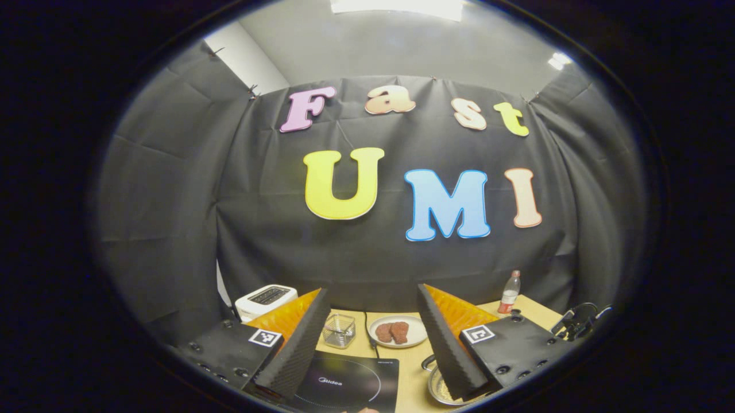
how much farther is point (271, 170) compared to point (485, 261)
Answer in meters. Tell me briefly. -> That's about 0.151 m.
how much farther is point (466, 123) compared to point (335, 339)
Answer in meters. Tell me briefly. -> That's about 0.340 m.
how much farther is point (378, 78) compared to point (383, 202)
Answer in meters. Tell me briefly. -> That's about 0.128 m.
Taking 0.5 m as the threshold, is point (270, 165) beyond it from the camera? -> Yep
